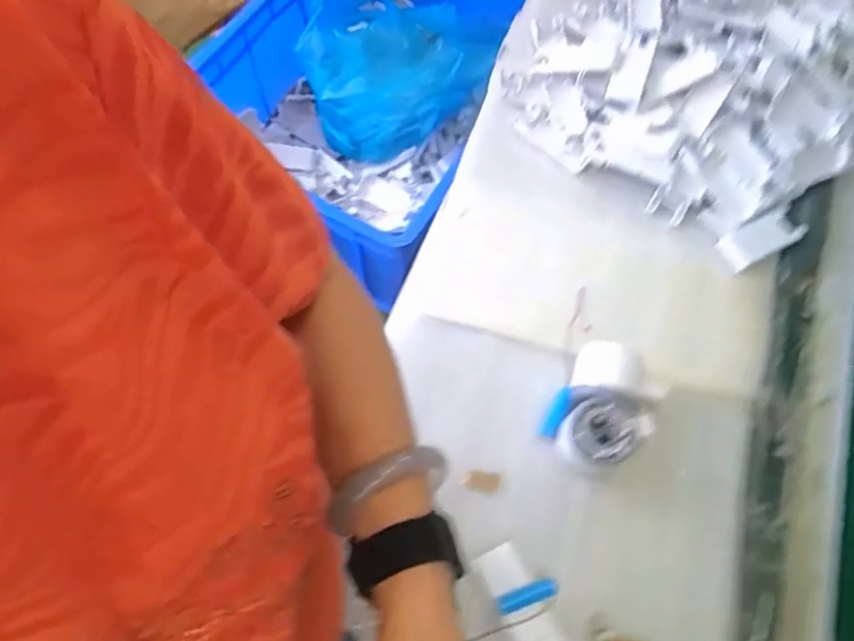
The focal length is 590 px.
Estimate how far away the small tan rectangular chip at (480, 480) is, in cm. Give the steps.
Edges: (464, 477), (499, 485)
Actual span ≈ 3.2 cm
Apparent span = √((499 - 464)² + (485 - 477)²) = 36 px
Distance from the camera = focal length × actual span / apparent span = 590 × 3.2 / 36 = 52.4 cm
